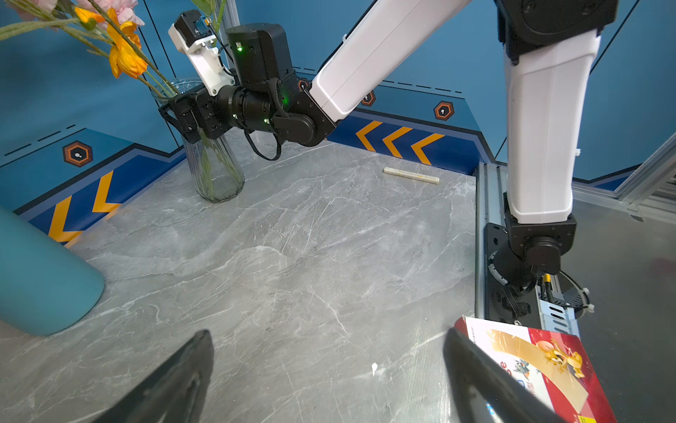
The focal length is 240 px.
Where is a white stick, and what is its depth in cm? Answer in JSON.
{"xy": [388, 171], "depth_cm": 58.8}
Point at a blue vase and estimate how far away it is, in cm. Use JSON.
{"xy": [50, 284], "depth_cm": 31.2}
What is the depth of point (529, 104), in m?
0.22
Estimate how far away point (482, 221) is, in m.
0.48
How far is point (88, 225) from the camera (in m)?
0.50
